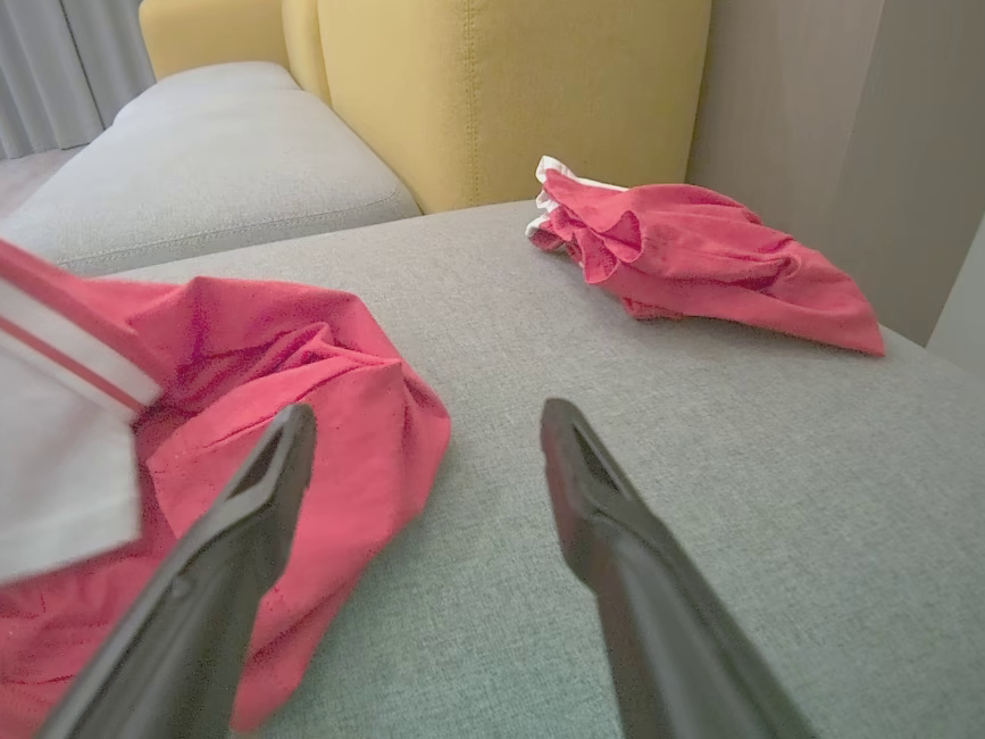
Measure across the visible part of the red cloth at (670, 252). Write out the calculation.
True size ≈ 18.7 cm
Edge pixels: (534, 231), (852, 281)
Size in pixels = sqrt((852 - 534)^2 + (281 - 231)^2) = 322 px
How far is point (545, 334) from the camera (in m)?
0.302
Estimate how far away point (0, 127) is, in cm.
317.8
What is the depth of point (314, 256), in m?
0.420
